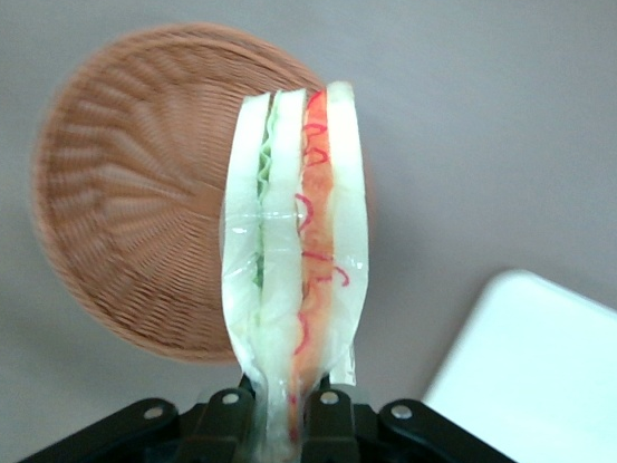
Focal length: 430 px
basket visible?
yes
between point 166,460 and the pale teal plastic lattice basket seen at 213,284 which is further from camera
not found
